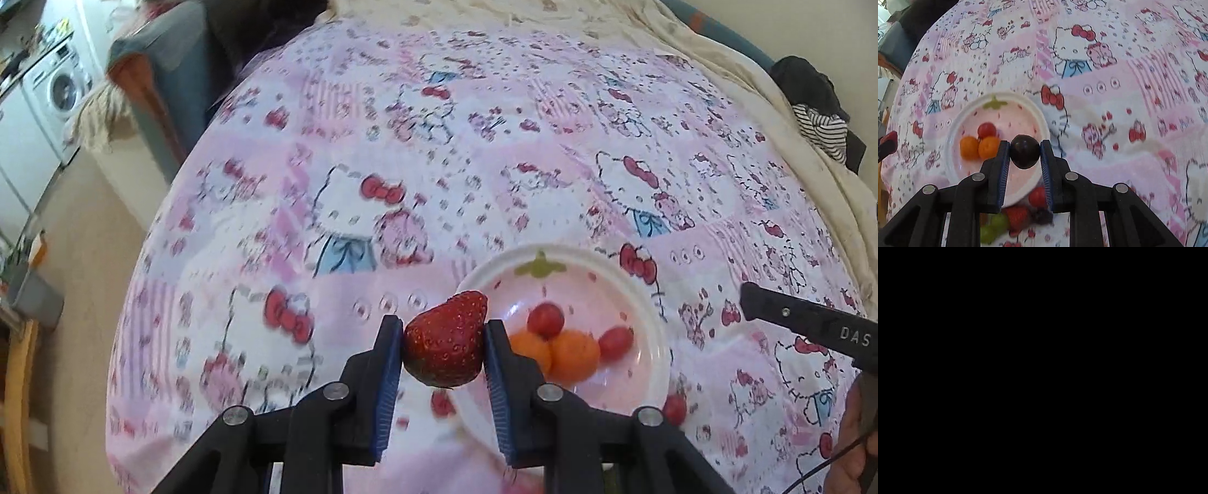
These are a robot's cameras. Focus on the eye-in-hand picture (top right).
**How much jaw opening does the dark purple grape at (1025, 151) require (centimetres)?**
Just about 2.5 cm.

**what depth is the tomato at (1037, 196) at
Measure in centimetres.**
Looks like 18.8 cm.

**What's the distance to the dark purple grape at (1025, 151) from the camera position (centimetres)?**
Estimated at 11.6 cm.

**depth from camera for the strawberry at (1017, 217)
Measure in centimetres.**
Looks like 18.1 cm.

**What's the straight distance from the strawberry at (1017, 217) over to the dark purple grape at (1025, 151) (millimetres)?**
~133 mm

